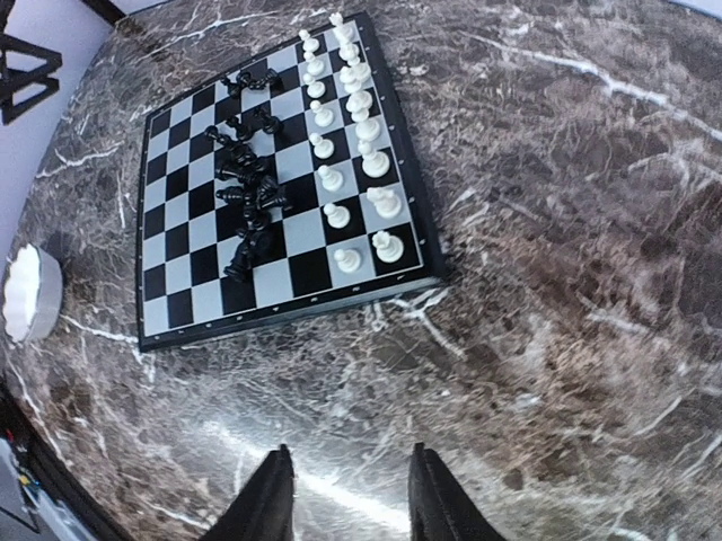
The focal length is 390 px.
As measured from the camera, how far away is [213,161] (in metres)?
0.337

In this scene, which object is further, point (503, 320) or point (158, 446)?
point (158, 446)

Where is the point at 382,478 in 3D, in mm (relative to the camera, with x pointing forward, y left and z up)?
(246, -23, -146)

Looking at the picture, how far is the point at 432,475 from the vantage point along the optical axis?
82 millimetres

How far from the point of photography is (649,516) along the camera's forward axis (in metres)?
0.175

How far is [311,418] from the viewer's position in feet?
0.893

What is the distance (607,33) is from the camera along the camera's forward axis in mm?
254

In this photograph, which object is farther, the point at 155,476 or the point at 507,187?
the point at 155,476

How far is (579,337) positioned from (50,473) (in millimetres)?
626

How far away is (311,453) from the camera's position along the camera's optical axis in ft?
0.874

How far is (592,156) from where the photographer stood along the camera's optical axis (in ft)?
0.797

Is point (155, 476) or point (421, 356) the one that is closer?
point (421, 356)

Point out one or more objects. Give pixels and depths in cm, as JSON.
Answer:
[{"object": "board", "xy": [181, 250], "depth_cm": 32.7}, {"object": "bowl", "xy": [28, 293], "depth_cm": 38.6}]

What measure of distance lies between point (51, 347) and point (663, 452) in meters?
0.653

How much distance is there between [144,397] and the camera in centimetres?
32.9

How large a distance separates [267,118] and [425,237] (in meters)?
0.177

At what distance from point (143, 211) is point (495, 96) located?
0.351 metres

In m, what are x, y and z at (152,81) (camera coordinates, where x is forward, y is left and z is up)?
(0.442, 0.273, 0.262)
